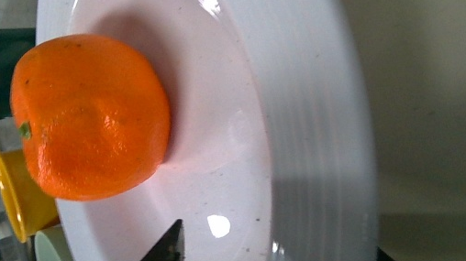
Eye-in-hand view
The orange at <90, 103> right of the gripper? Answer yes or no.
no
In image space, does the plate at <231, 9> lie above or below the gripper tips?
above
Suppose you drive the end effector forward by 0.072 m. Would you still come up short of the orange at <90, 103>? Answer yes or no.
no
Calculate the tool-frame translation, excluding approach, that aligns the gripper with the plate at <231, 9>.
6 mm to the left, 55 mm up
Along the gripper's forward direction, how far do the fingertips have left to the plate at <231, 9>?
15 mm
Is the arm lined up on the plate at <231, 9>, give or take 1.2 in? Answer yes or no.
no
